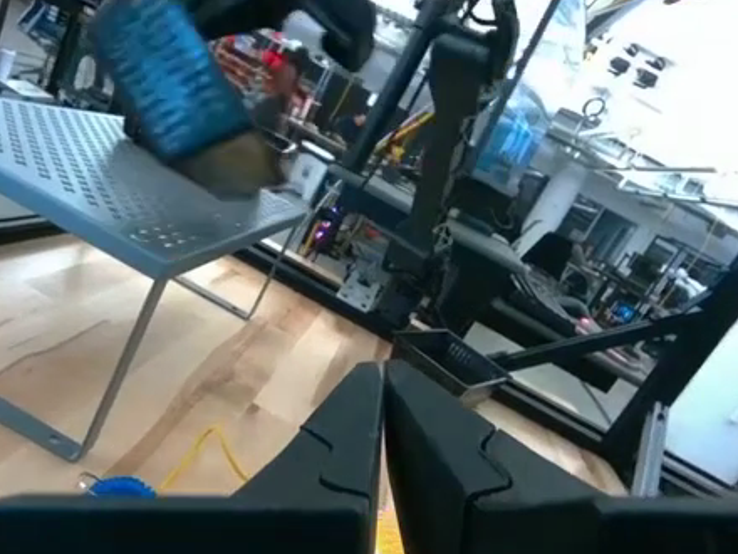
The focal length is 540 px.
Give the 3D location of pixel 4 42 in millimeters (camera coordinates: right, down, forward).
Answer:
(-2459, -1578, 3495)

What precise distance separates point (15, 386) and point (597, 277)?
391.2cm

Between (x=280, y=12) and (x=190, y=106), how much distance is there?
0.284 ft

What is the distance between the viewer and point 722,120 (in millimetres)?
3490

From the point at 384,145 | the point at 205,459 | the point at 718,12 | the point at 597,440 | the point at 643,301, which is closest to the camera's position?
the point at 205,459

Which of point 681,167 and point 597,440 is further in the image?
point 681,167

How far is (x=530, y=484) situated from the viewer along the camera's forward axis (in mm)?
61

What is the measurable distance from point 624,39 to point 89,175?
3.860m

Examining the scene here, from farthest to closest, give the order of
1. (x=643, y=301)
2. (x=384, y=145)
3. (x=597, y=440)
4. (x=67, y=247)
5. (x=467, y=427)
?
(x=643, y=301)
(x=384, y=145)
(x=597, y=440)
(x=67, y=247)
(x=467, y=427)

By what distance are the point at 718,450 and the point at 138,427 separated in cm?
451.9

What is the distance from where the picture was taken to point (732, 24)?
335.0 centimetres

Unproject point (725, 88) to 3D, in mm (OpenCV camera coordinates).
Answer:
(2156, -1145, 3440)

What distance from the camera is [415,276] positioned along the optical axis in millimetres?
757

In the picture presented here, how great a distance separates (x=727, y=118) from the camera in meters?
3.485

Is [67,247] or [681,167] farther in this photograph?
[681,167]

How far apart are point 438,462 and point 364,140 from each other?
1.160m

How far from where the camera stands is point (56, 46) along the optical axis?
3418 mm

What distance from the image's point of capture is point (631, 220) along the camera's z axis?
3.722 meters

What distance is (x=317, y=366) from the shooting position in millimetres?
576

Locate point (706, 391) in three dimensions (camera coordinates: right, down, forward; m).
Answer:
(2.333, 0.799, 3.885)

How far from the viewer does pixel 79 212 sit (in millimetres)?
266

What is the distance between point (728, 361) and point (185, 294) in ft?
13.870

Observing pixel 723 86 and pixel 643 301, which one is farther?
pixel 643 301
